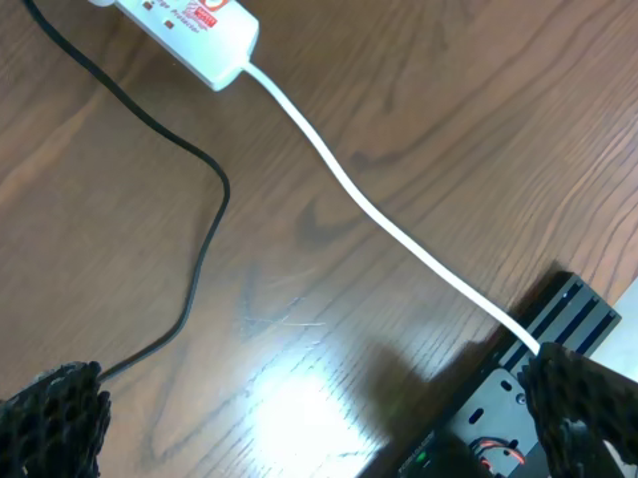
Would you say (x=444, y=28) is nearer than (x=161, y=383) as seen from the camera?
No

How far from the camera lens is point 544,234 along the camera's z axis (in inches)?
15.41

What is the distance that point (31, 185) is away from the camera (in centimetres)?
34.4

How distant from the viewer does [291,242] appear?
36.8 centimetres

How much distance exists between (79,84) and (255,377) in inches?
11.32

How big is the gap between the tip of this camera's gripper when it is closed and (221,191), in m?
0.288

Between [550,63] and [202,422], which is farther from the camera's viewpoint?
[550,63]

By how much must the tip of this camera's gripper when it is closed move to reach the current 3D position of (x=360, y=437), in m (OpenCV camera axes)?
(0.040, 0.138, 0.280)

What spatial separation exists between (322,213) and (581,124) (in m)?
0.248

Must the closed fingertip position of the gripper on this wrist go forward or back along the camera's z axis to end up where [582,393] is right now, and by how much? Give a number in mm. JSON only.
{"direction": "back", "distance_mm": 18}

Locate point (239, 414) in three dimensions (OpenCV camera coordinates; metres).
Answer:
(-0.068, 0.150, 0.364)

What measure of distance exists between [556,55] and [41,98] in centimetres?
44.7

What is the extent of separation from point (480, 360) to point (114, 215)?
1.111ft

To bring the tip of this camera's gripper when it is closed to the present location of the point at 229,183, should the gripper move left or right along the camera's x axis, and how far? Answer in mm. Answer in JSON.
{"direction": "left", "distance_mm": 72}

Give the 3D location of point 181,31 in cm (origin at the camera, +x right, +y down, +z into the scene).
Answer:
(-10.8, -16.3, 33.1)

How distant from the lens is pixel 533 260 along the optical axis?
39.0cm

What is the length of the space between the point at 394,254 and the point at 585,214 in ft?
0.587

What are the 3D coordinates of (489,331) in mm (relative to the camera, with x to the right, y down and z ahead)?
(150, 81, 387)

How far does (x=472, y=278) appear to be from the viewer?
38.5 centimetres

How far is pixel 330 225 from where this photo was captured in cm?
37.1

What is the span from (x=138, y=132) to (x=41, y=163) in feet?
0.275

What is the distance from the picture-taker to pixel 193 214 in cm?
35.9

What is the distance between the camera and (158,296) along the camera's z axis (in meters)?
0.356

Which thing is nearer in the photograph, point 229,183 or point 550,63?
point 229,183

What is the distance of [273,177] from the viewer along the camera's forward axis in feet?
1.201
